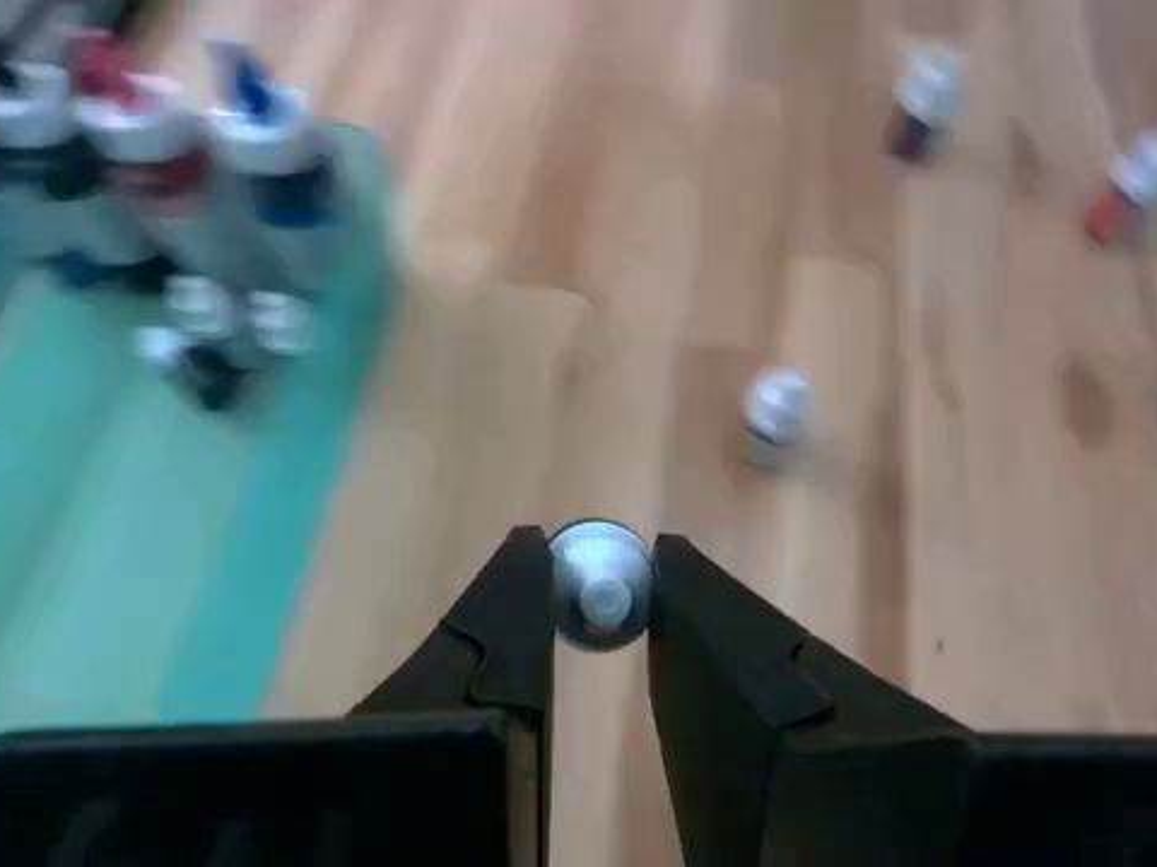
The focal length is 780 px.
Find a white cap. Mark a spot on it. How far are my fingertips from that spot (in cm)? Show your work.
Where the fingertips would meet: pixel (623, 577), depth ≈ 11.0 cm
White cap: pixel (934, 75), depth ≈ 31.2 cm
Forward = object depth - fingertip depth = 31.2 - 11.0 = 20.2 cm
Right of the fingertips ≈ 14.5 cm
Down from the fingertips ≈ -16.6 cm
Straight-line distance = sqrt(forward^2 + right^2 + down^2) = sqrt(20.2^2 + 14.5^2 + (-16.6)^2) = 29.9 cm
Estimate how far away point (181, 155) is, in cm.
26.6
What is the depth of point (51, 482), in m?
0.305
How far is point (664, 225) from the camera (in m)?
0.339
